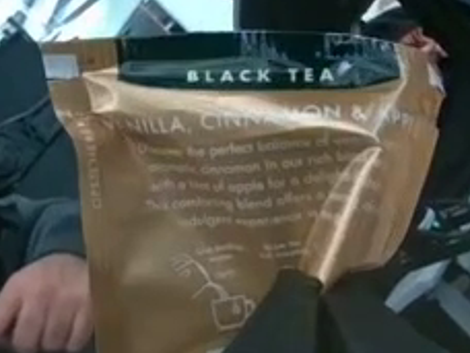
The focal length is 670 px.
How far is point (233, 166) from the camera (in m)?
0.10
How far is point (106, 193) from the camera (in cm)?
10.0
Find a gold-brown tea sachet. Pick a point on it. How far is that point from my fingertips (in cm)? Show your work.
Where the fingertips would meet: at (310, 301), depth ≈ 10.9 cm
Gold-brown tea sachet: at (233, 205), depth ≈ 10.3 cm
Ahead = object depth − fingertip depth = 10.3 − 10.9 = -0.6 cm
Right of the fingertips ≈ -1.2 cm
Down from the fingertips ≈ -1.6 cm
Total distance = √(ahead² + right² + down²) = √((-0.6)² + (-1.2)² + (-1.6)²) = 2.1 cm
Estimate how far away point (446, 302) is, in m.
1.29
